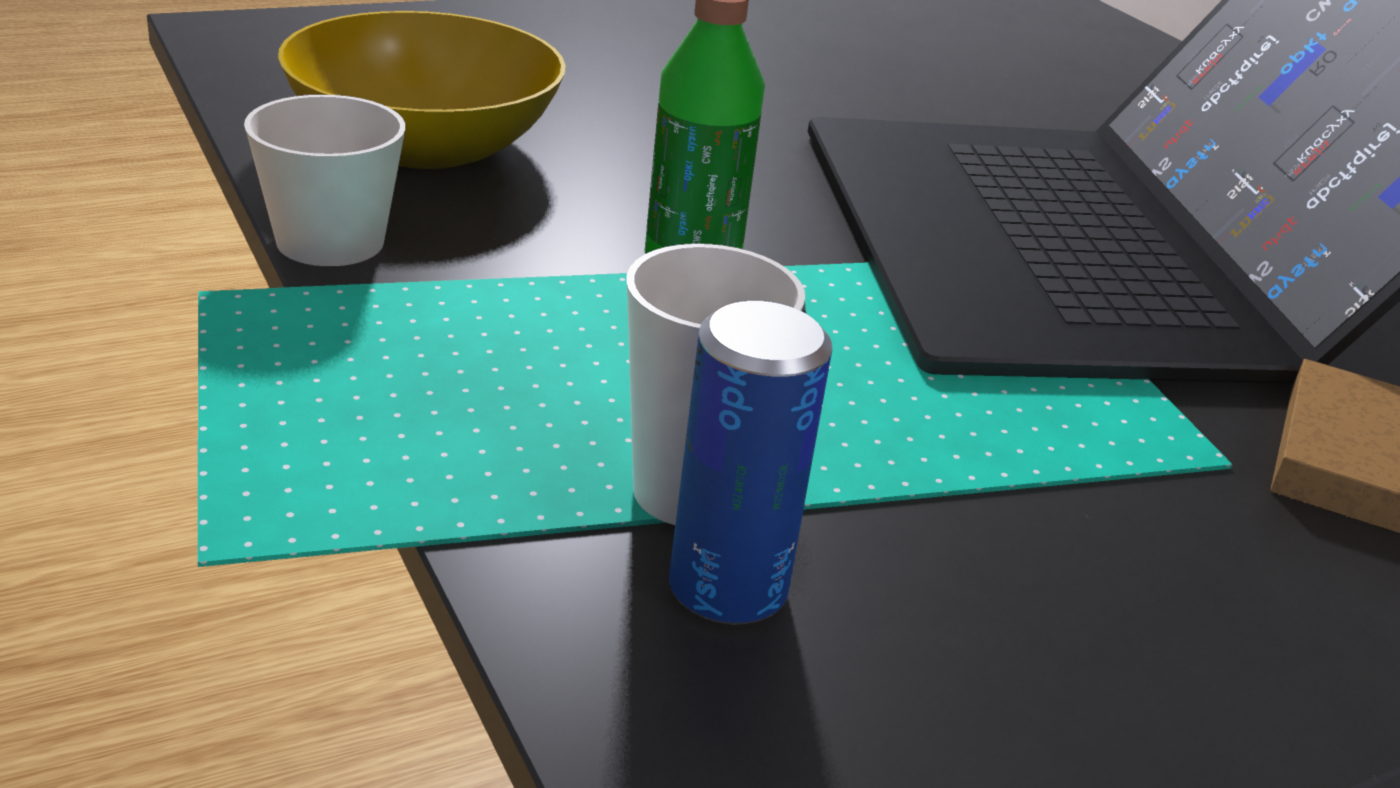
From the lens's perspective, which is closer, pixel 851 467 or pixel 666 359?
pixel 666 359

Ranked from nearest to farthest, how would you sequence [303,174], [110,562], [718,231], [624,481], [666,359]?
[666,359], [624,481], [303,174], [718,231], [110,562]

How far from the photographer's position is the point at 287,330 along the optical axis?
76.9 cm

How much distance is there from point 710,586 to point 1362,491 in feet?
1.161

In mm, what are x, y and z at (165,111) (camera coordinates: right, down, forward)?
(-1109, -586, 2958)

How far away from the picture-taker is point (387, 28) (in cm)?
103.8

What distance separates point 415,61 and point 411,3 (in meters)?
0.229

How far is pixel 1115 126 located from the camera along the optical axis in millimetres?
1102

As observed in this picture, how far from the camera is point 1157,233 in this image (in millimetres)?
965

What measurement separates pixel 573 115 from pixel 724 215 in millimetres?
268

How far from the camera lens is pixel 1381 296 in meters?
0.813

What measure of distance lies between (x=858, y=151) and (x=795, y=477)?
51.1 centimetres

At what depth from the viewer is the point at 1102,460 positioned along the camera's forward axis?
0.746 meters

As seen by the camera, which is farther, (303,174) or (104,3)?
(104,3)

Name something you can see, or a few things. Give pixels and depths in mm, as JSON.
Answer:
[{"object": "can", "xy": [747, 459], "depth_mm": 561}, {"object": "bowl", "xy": [431, 78], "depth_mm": 1047}]

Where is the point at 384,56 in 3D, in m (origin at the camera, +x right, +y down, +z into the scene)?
(-0.230, -0.246, 1.038)

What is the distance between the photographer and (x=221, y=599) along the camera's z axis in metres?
1.751

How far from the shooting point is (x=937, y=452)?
2.415 feet
